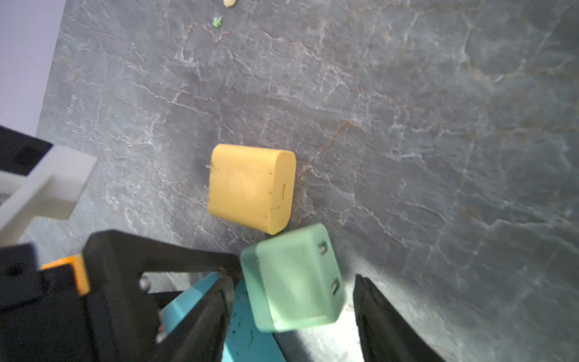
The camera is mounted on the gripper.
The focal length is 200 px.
[request] Measure the yellow plug at (251, 188) to the spot at pixel (451, 86), straight line. Report lengths in millimeters. Tell me briefly.
[reply] Close to 97 millimetres.
[request] What depth does the camera see the spot at pixel (451, 86) at, in millimeters? Tell me briefly.
[reply] That's 86 millimetres.
[request] Let me know whether the yellow plug at (251, 188) is farther from the camera than 200 millimetres. Yes or no?
[reply] No
